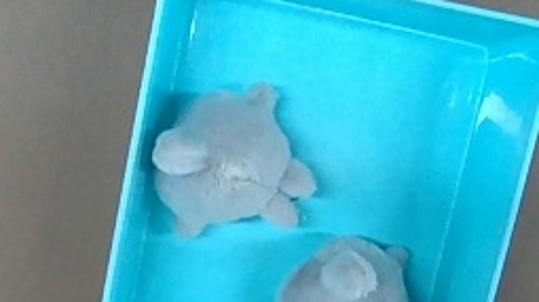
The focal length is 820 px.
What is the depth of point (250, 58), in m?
0.587
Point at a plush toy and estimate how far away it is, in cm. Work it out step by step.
Position in the image: (225, 163)
Edge pixels: (221, 92), (240, 217)
Size in the image = sqrt((240 - 221)^2 + (217 - 92)^2) = 126 px
True size ≈ 8.4 cm
Depth = focal length * true size / size in the image = 820 * 8.4 / 126 = 54.7 cm
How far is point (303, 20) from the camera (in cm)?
58.3
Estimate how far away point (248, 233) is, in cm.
61.1
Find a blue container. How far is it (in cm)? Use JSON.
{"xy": [413, 96], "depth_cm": 59.7}
